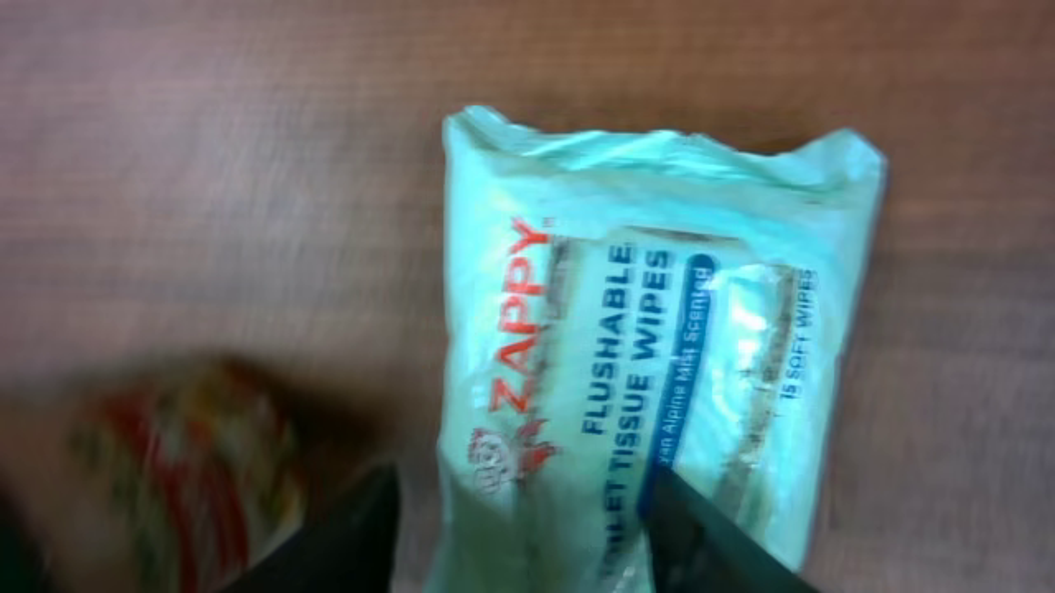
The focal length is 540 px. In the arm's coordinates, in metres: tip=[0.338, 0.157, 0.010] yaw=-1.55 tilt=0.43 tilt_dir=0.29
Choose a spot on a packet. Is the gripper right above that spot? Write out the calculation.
Packet: at (656, 252)
Going straight down, the gripper lands at: (520, 491)
Offset right in the image ≈ 0.022 m
Offset up in the image ≈ 0.042 m
Image right, in the arm's axes = (cos(yaw), sin(yaw)) = (cos(-1.55), sin(-1.55)) = (0.021, -1.000)
Image up, in the arm's axes = (-sin(yaw), cos(yaw)) = (1.000, 0.021)
Move = offset right × image right + offset up × image up = 0.022 × (0.021, -1.000) + 0.042 × (1.000, 0.021) = (0.042, -0.021) m
New position = tip + move = (0.338, 0.157) + (0.042, -0.021) = (0.380, 0.136) m
Distance to move = √(0.042² + (-0.021)²) = 0.047 m
Lined up (within 0.02 m)? 0.047 ≥ 0.02, so no
